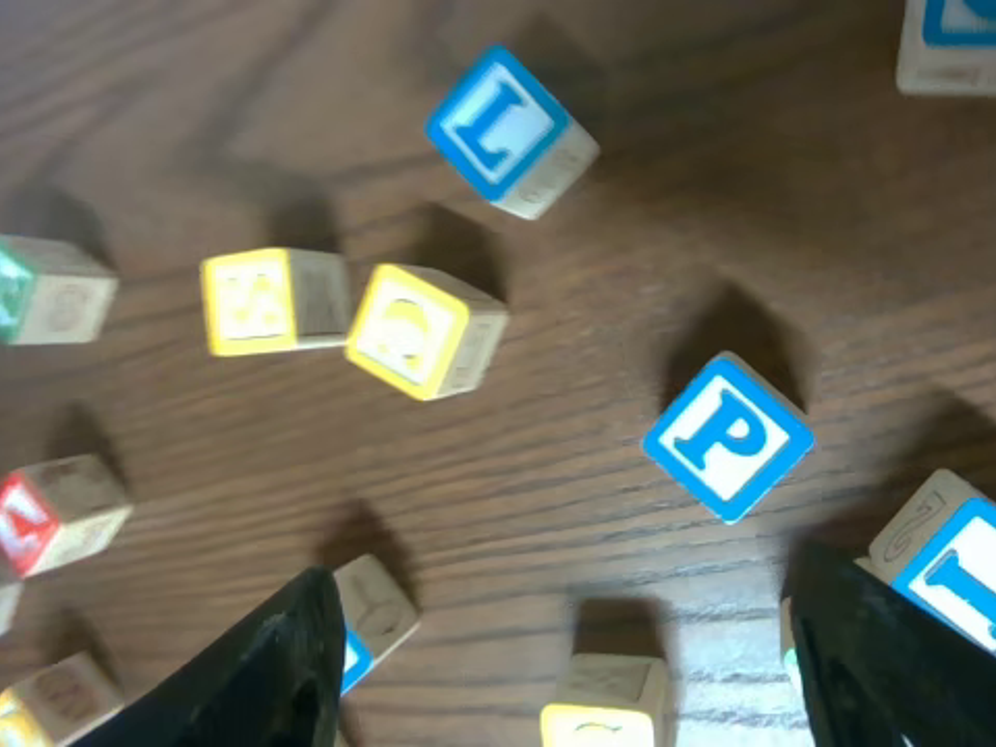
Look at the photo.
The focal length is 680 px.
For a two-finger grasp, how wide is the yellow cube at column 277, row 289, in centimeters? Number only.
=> 3.0
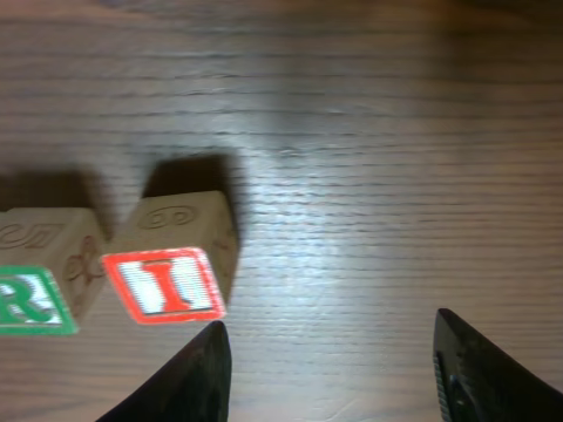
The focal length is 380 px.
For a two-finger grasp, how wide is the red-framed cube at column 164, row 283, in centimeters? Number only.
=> 3.0
